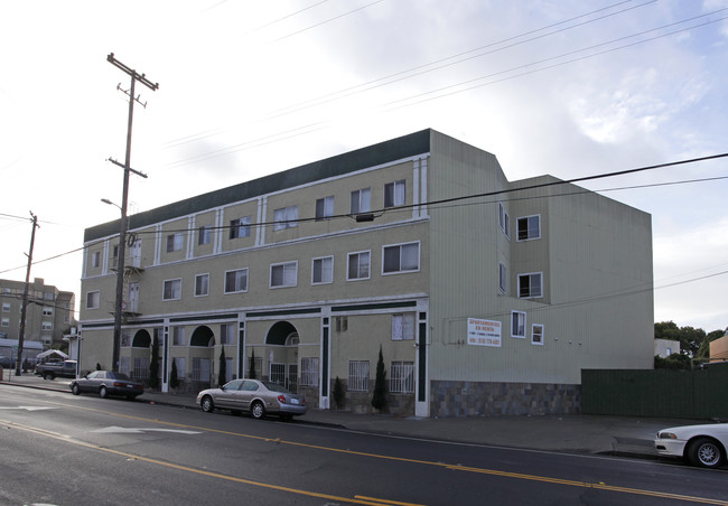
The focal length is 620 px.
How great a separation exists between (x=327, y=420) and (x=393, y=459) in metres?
10.4

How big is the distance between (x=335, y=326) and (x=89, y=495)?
19.1 metres

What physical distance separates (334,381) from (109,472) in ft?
56.9

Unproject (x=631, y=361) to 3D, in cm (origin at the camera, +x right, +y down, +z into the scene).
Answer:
(1537, 622, 3569)

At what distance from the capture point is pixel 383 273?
25.6 metres

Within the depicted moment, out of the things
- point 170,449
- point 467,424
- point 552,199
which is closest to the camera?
point 170,449

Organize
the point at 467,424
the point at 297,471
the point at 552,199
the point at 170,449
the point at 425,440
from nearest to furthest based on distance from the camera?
the point at 297,471 → the point at 170,449 → the point at 425,440 → the point at 467,424 → the point at 552,199

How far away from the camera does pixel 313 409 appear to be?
88.1 feet

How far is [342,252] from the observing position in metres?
27.5

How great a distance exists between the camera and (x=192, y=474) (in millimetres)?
9680

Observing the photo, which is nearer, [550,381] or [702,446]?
[702,446]

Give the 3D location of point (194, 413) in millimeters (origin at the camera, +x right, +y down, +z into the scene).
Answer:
(-5897, 5586, 21562)

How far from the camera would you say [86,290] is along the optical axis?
4425 cm

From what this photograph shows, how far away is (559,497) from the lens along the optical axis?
898cm

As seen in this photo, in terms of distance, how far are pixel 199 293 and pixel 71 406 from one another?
48.6 feet

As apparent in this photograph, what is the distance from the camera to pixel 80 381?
3002 centimetres

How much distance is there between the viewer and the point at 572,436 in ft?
62.8

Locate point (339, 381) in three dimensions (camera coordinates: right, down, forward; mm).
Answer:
(-1021, 5436, 26297)

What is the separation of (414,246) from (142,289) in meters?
21.8

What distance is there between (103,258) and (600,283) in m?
32.4

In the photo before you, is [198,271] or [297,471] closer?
[297,471]

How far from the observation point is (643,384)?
28.9 meters

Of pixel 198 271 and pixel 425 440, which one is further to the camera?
pixel 198 271
